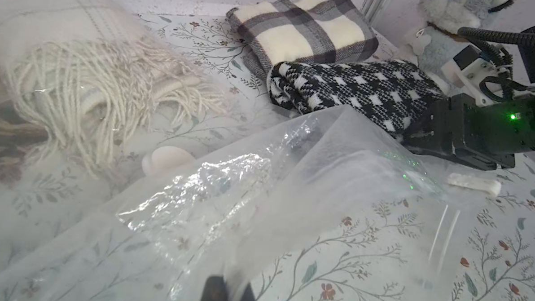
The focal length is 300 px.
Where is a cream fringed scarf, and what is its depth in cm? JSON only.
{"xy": [89, 73], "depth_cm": 31.5}
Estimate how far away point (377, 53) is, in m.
0.677
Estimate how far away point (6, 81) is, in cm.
28.4
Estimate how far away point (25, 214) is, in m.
0.266
